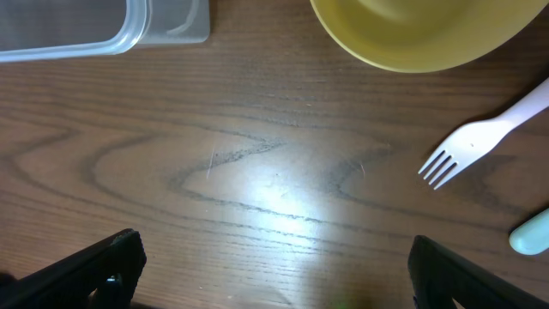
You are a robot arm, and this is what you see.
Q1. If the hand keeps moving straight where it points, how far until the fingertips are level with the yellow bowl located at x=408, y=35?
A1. around 5 inches

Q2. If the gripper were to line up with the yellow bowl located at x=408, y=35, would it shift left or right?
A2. right

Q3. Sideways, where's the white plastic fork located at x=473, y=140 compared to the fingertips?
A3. 5 inches to the right

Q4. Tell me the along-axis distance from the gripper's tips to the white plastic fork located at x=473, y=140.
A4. around 4 inches

